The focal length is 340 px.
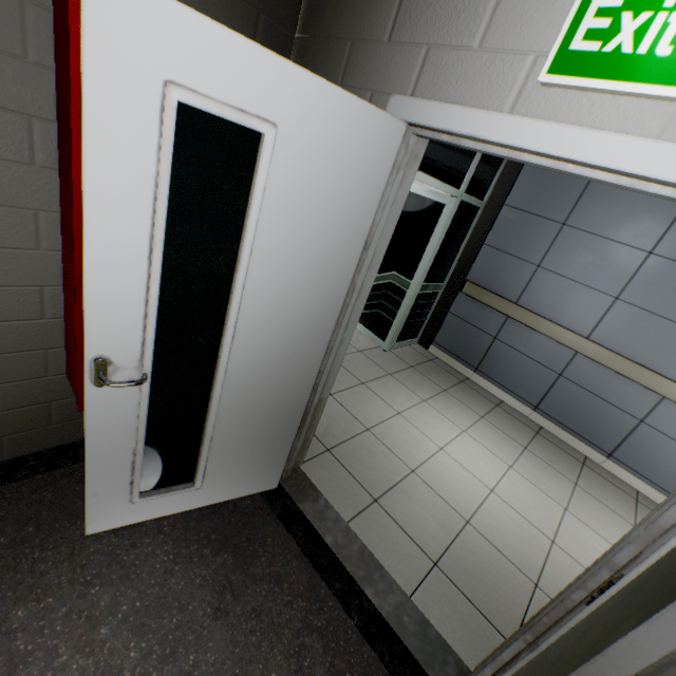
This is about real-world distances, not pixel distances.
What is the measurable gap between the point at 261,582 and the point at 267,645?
252 millimetres

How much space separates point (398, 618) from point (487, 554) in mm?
849

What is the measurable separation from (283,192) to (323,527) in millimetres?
1860

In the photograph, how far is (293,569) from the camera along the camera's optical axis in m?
1.77

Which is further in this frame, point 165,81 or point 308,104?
point 308,104

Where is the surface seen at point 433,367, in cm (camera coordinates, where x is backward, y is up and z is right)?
(-452, -39, 128)

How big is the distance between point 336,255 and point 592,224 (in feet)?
11.4

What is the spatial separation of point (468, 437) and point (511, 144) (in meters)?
2.88

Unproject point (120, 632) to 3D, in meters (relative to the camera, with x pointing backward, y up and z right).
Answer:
(-1.36, -1.19, -0.88)

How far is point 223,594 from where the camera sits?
5.20ft

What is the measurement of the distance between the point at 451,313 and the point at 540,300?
1080mm

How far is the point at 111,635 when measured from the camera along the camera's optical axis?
1.35 meters

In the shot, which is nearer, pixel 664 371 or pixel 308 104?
pixel 308 104

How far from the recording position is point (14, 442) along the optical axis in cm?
177

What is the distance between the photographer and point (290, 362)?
164 centimetres

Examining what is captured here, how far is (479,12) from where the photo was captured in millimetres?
1104

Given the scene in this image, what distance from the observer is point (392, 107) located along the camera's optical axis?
133cm

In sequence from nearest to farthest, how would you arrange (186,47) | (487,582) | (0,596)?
(186,47)
(0,596)
(487,582)

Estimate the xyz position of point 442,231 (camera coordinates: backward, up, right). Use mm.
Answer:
(-3768, 1183, 1160)

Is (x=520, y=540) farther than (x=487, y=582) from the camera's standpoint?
Yes

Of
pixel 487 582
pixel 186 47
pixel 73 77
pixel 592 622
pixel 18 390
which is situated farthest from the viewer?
pixel 487 582

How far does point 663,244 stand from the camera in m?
3.18

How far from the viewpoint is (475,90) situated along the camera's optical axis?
1.14 metres
